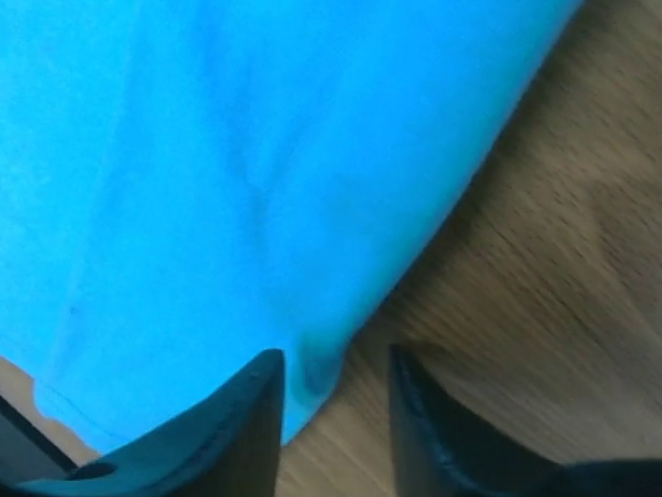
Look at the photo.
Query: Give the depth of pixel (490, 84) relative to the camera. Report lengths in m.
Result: The camera is 0.10 metres from pixel (490, 84).
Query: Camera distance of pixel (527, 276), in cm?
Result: About 12 centimetres from the camera.
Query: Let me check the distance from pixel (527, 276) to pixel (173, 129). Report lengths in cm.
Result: Best guess: 9 centimetres.
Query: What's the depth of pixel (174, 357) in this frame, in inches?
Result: 8 inches.
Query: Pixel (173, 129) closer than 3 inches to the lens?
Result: no
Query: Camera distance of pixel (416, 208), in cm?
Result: I'd estimate 12 centimetres.
